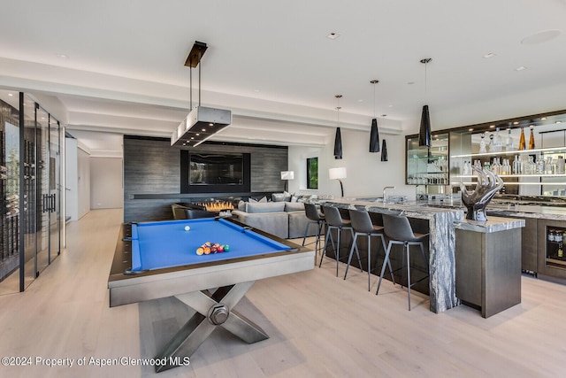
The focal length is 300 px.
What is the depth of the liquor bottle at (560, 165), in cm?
487.1
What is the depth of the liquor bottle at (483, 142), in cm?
609.4
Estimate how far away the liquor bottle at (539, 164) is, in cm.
512.1
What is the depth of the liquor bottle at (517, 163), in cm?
546.9
